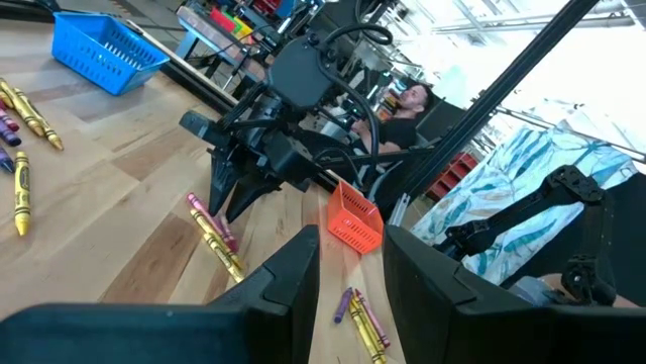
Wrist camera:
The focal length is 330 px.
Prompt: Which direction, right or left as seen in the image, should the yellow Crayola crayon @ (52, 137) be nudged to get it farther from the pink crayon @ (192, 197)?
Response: Left.

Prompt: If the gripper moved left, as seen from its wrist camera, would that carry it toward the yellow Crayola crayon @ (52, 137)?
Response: Yes.

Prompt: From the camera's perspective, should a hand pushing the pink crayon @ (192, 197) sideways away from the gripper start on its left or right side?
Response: Right.

